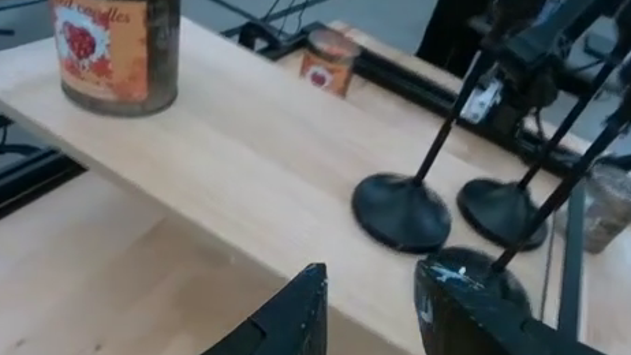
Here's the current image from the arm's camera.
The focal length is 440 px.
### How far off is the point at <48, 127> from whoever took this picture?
About 27 cm.

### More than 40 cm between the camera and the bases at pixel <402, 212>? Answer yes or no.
No.

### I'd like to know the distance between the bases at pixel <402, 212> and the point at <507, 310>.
Somewhere around 20 cm.

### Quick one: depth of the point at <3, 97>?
Around 28 cm.

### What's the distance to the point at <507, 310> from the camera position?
Its depth is about 8 cm.

